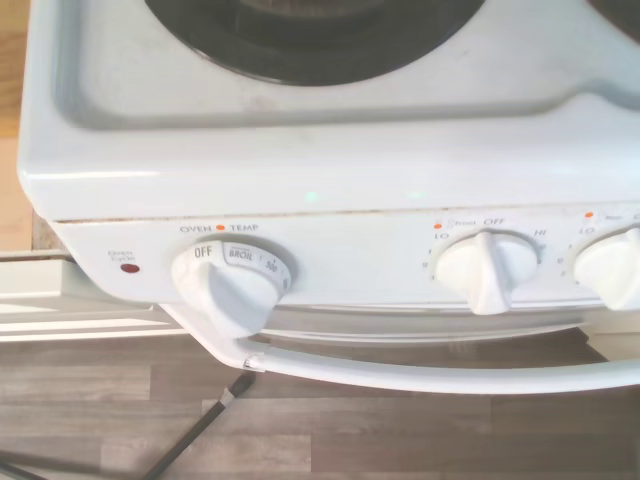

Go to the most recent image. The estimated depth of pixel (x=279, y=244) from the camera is 33 cm.
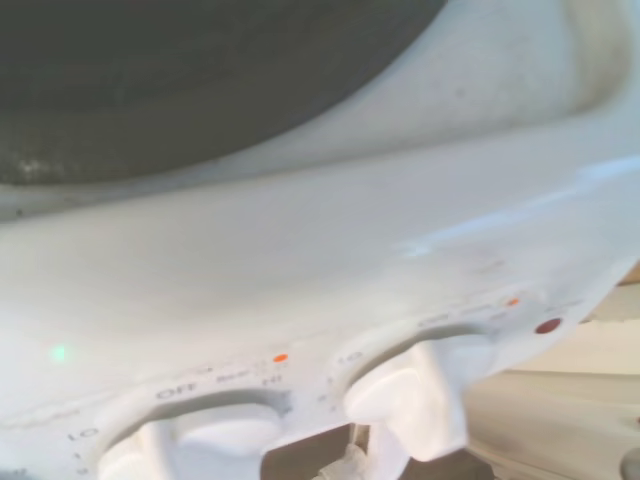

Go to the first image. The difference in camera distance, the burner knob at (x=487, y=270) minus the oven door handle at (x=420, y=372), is -10 cm.
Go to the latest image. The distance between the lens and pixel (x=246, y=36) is 14 cm.
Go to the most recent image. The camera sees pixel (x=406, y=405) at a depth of 18 cm.
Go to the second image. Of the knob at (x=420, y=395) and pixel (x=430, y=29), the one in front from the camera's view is pixel (x=430, y=29).
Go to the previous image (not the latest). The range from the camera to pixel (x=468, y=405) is 116 cm.
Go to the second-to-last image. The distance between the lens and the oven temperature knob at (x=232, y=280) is 32 cm.
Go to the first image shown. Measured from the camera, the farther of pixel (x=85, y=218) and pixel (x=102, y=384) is pixel (x=102, y=384).
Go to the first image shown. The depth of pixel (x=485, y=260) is 30 cm.
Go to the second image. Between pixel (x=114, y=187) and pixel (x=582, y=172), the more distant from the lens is pixel (x=582, y=172).
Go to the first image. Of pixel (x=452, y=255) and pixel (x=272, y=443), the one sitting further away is pixel (x=272, y=443).
